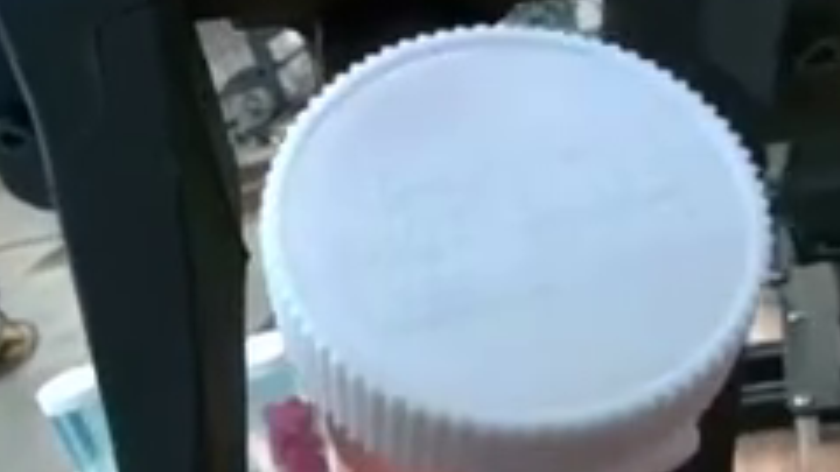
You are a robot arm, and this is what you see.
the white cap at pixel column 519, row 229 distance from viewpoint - 59 millimeters
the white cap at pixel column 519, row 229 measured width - 26 millimeters
